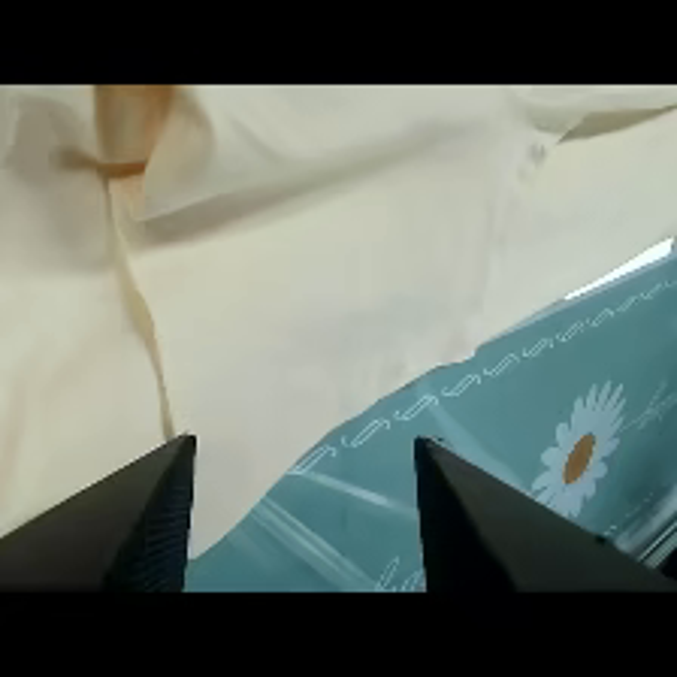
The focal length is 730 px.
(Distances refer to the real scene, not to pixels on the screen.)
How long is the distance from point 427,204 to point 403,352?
6.9 centimetres

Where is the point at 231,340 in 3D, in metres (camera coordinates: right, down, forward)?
(-0.031, -0.004, 0.263)

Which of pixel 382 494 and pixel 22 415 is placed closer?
pixel 22 415

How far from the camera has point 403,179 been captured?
0.963ft

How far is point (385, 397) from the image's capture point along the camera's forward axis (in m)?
0.338

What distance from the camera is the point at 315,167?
10.27 inches

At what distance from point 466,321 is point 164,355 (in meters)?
0.171

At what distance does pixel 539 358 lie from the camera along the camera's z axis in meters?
0.425

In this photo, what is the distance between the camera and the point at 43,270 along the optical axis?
207 millimetres

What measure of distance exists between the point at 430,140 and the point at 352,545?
19.6 cm

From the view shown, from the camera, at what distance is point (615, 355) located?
495 millimetres

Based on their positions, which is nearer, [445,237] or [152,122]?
[152,122]

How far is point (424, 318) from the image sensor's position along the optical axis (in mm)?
336

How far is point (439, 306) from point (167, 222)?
6.07 inches

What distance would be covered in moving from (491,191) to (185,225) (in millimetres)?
162

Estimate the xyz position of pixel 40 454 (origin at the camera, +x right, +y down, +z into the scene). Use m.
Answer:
(-0.086, 0.033, 0.227)

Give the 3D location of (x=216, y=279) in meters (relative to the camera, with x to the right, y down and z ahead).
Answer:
(-0.034, -0.024, 0.249)

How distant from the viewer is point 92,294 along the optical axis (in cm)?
22.0

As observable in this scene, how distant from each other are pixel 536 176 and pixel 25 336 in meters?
0.254

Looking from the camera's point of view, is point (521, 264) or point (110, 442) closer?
point (110, 442)

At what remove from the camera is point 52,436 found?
228 mm
